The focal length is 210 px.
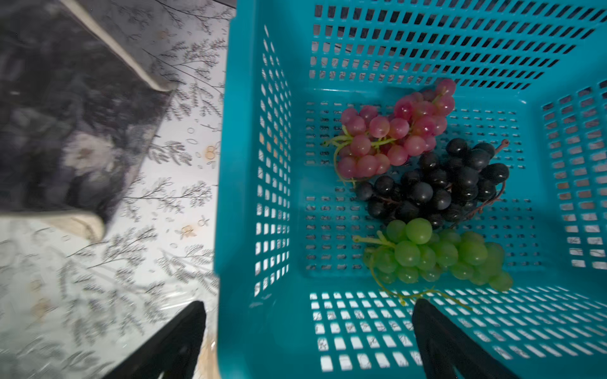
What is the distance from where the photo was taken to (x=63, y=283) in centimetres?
18.8

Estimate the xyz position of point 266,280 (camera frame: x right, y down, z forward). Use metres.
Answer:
(-0.024, 0.050, 0.128)

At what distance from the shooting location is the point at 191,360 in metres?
0.09

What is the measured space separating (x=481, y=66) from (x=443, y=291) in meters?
0.20

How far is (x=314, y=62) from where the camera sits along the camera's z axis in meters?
0.20

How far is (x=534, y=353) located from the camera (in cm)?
12.4

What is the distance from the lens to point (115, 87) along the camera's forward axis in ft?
0.59

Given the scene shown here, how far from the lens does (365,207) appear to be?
0.22m

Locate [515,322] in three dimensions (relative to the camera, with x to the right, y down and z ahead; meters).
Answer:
(0.149, 0.088, 0.151)

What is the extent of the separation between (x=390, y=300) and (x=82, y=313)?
0.26 m

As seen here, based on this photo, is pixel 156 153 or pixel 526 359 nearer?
pixel 526 359

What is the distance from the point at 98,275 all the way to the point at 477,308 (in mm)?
323

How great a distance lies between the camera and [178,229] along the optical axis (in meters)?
0.20

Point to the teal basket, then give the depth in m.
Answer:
(250, 165), 0.111 m

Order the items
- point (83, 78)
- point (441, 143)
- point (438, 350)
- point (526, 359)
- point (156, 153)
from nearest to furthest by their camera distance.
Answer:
point (438, 350), point (526, 359), point (83, 78), point (156, 153), point (441, 143)

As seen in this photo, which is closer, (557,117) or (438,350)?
(438,350)

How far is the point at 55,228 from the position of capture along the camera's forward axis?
194 mm

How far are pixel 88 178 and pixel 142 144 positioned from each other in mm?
48
